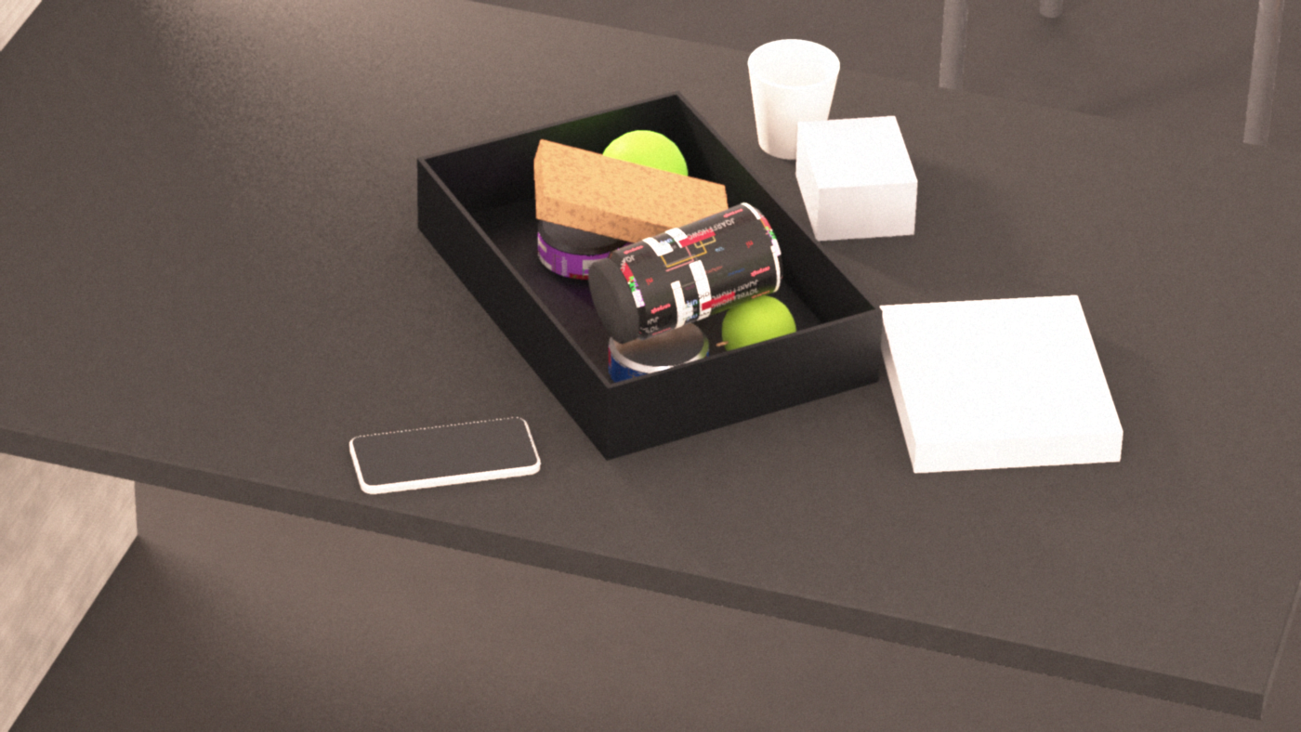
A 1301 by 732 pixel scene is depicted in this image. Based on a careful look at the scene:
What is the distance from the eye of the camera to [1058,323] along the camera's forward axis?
155.90 inches

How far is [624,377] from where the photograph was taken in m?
3.904

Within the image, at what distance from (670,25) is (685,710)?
133.6 centimetres

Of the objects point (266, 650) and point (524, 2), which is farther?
point (524, 2)

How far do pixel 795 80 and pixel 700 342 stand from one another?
413 mm

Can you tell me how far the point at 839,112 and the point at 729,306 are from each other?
1.459 ft

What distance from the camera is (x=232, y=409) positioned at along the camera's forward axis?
12.766 ft

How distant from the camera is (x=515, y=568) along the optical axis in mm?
4941

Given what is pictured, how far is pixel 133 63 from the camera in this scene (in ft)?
14.194

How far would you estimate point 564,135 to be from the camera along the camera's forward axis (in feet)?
13.546

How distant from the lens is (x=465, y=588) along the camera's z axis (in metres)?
4.913

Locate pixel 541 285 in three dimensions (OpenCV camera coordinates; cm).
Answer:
(-9.6, -7.1, 404.1)

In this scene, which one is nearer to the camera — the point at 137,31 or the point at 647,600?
the point at 137,31

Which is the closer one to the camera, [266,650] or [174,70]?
[174,70]

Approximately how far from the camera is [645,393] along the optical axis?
382.1cm

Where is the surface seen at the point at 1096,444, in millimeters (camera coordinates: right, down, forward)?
(372, 66, 3842)

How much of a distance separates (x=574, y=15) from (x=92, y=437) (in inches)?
82.40
